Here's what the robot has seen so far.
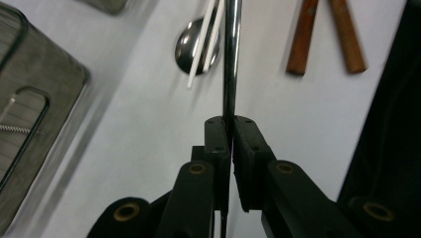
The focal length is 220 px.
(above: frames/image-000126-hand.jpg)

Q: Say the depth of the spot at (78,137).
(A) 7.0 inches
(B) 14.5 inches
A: (A)
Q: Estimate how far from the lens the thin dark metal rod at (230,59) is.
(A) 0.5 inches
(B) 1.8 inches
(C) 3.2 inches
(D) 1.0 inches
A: (C)
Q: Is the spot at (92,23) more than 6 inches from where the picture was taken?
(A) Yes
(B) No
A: (A)
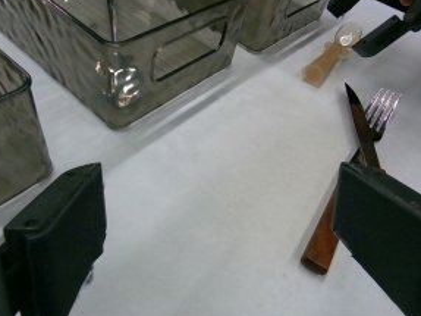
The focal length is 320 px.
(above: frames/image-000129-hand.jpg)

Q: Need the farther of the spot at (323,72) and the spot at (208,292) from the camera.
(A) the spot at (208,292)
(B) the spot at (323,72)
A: (B)
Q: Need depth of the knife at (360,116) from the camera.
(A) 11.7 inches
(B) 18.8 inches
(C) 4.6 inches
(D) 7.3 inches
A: (A)
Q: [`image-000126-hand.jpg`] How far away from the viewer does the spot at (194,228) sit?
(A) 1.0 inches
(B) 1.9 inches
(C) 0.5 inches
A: (B)
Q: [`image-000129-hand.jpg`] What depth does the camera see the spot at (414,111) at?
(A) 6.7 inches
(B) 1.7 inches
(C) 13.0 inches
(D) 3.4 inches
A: (C)
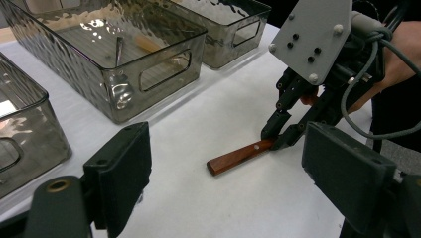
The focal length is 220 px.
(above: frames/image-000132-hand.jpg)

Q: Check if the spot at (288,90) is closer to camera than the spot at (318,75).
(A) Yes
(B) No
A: (B)
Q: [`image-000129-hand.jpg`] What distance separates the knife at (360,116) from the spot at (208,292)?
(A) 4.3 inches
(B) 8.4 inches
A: (B)
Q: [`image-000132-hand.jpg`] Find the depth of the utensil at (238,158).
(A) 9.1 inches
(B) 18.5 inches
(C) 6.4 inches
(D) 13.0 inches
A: (A)
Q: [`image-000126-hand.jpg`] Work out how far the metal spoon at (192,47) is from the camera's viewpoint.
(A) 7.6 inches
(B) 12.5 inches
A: (A)
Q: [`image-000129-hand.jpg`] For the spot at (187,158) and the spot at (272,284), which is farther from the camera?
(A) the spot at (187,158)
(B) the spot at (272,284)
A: (A)
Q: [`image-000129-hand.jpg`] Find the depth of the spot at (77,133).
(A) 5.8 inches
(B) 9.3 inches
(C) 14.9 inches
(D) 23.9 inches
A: (B)
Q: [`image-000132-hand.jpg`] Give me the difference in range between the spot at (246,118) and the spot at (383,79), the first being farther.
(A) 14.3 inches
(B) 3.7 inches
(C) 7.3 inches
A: (B)
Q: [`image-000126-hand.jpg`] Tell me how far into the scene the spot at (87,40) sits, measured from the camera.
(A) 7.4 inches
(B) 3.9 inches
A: (A)
